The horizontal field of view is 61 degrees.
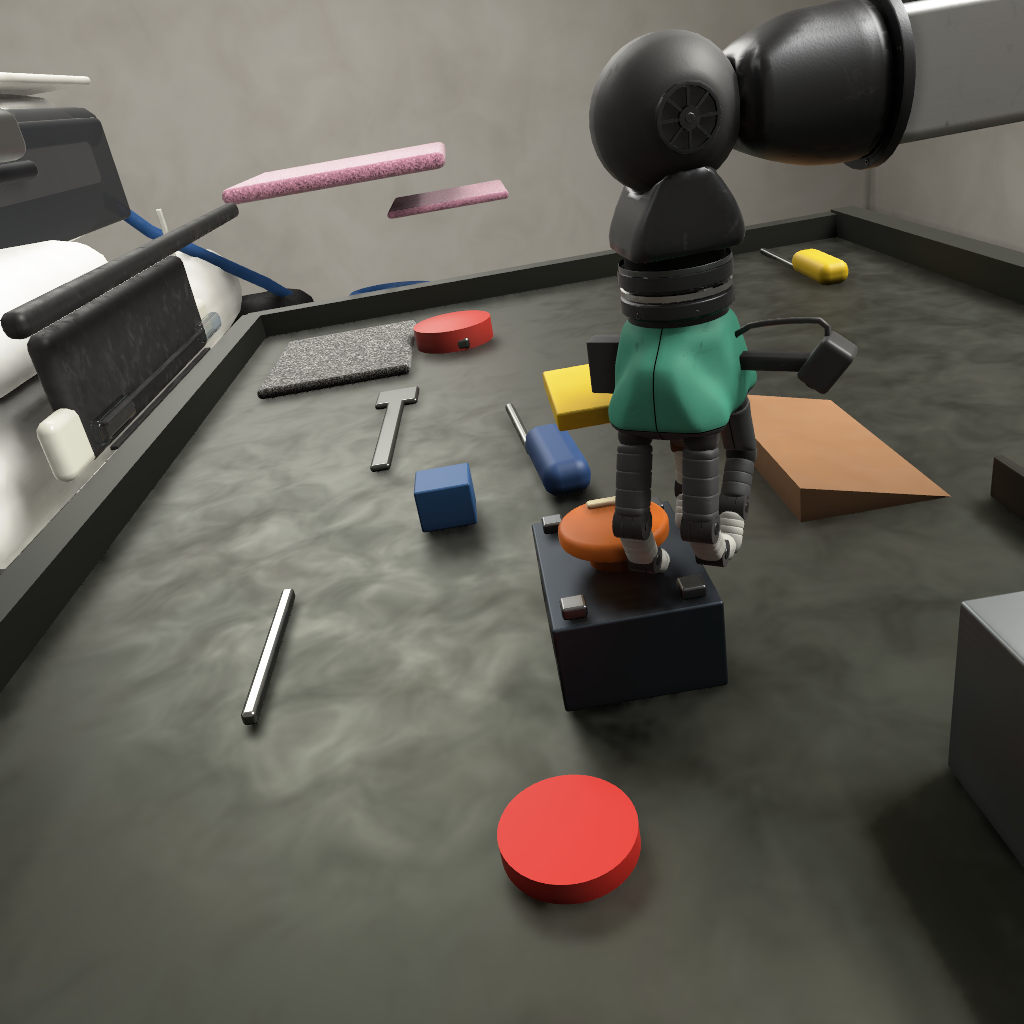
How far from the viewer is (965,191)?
489.8 centimetres

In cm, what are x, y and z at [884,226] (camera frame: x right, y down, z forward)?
(59.9, -45.9, 140.2)

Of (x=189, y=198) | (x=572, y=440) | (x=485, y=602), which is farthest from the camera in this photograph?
(x=189, y=198)

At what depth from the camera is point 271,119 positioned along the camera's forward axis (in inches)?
220.78

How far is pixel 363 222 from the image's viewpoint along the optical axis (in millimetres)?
5916

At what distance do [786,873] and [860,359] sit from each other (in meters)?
0.736

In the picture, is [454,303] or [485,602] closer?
[485,602]

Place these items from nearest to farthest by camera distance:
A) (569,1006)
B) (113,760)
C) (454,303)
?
(569,1006) → (113,760) → (454,303)

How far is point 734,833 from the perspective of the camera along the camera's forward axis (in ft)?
1.398

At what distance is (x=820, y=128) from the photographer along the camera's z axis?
40.6 cm

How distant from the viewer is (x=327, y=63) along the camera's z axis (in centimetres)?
549.2

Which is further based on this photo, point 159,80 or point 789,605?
point 159,80

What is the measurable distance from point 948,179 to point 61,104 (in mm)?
5425

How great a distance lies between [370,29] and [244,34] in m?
0.777

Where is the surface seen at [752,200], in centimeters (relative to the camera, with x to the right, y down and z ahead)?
(166.3, -215.4, 602.4)

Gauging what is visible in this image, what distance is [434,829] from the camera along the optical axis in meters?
0.459

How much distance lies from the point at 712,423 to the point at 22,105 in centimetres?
346.7

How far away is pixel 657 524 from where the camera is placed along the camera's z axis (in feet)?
1.755

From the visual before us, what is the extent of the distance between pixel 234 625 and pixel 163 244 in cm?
185.3

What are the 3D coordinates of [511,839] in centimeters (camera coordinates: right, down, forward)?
(0.0, 16.1, 42.8)

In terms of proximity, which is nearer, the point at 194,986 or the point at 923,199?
the point at 194,986

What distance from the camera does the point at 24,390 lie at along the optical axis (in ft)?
7.092

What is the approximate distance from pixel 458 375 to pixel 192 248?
3.026 meters
